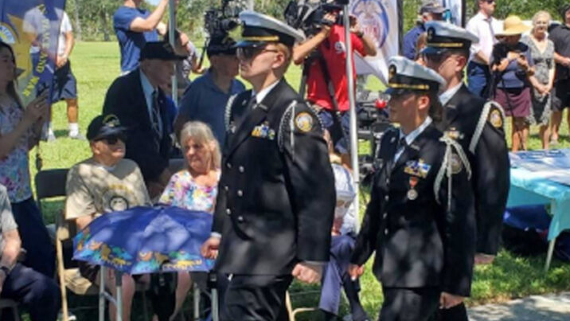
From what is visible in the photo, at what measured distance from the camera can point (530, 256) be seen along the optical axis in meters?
8.57

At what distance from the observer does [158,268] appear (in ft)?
17.7

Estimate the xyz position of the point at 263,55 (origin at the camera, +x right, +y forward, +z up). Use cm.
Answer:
(-9, 468, 47)

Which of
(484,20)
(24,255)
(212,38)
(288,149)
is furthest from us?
(484,20)

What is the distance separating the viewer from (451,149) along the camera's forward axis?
4.62m

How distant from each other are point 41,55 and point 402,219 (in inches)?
166

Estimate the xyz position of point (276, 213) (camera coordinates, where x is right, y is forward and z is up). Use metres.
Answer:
(-0.04, 4.60, -0.24)

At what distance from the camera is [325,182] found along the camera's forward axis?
179 inches

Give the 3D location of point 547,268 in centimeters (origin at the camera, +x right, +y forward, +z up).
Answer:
(204, 805, -84)

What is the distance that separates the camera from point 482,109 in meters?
5.24

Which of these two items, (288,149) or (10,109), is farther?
(10,109)

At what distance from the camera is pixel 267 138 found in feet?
15.2

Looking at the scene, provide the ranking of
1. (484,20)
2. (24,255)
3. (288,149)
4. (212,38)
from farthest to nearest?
(484,20) → (212,38) → (24,255) → (288,149)

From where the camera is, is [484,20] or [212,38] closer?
[212,38]

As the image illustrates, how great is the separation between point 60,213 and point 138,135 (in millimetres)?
915

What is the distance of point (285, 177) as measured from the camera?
4.61 meters

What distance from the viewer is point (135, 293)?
273 inches

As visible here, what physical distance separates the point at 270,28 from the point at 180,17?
41726mm

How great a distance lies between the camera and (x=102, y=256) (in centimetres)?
549

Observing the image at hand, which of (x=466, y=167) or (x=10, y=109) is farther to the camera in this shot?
(x=10, y=109)

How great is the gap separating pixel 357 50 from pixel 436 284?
3.97 m

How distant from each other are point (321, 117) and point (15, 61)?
2.62m

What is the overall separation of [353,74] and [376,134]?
4.48 meters
